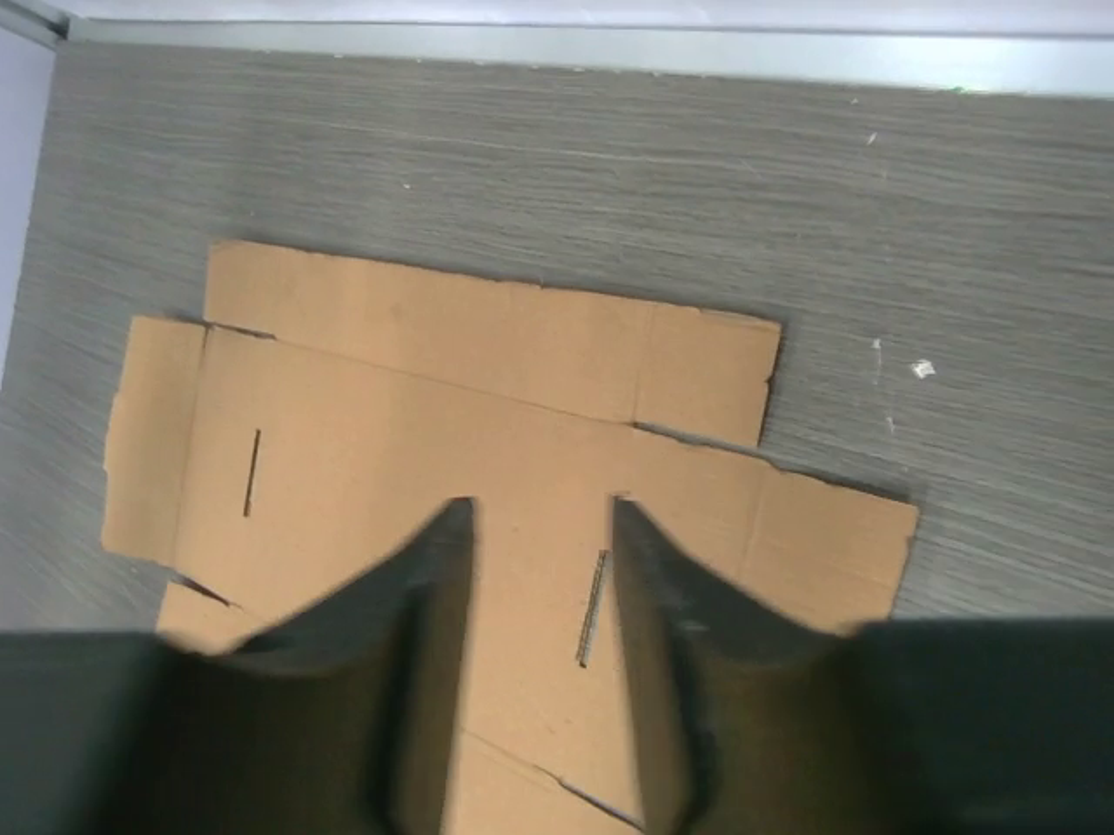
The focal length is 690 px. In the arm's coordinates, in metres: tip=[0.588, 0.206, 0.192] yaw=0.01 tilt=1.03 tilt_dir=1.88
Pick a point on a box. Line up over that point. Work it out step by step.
Box: pixel (350, 392)
Where the gripper would land: (717, 494)
Error right in the image ≈ -0.219 m
Error up in the image ≈ 0.059 m
Image right, in the arm's axes = (cos(yaw), sin(yaw)) = (cos(0.01), sin(0.01)) = (1.000, 0.010)
Image up, in the arm's axes = (-sin(yaw), cos(yaw)) = (-0.010, 1.000)
Move = error right × image right + error up × image up = -0.219 × (1.000, 0.010) + 0.059 × (-0.010, 1.000) = (-0.220, 0.057) m
New position = tip + move = (0.588, 0.206) + (-0.220, 0.057) = (0.368, 0.263) m
Length of the move = √((-0.220)² + 0.057²) = 0.227 m
Already lined up (within 0.02 m)? 0.227 ≥ 0.02, so no
